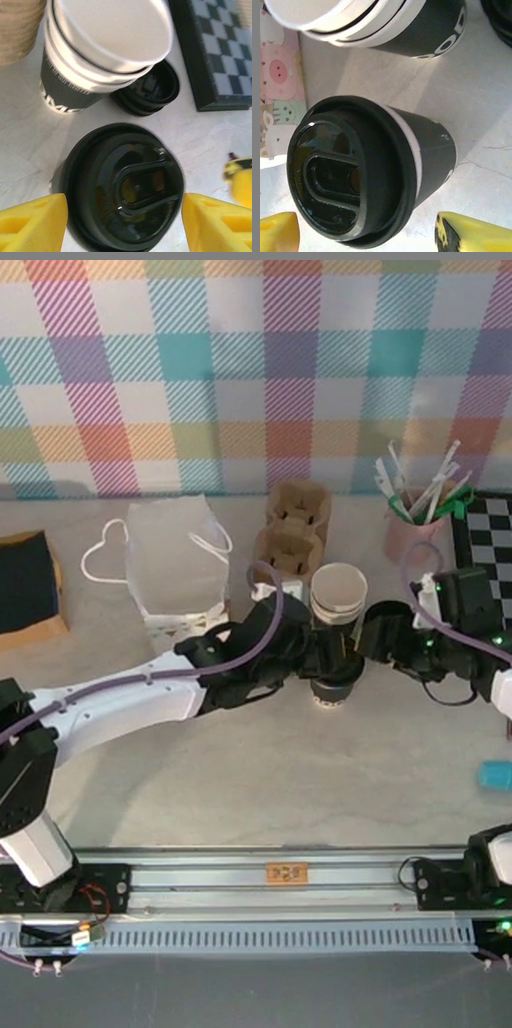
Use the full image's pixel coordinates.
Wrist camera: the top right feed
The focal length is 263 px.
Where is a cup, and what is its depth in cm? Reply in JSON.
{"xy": [365, 169], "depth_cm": 12.5}
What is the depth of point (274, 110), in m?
0.283
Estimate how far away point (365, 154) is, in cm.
12.7
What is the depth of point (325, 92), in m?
0.323
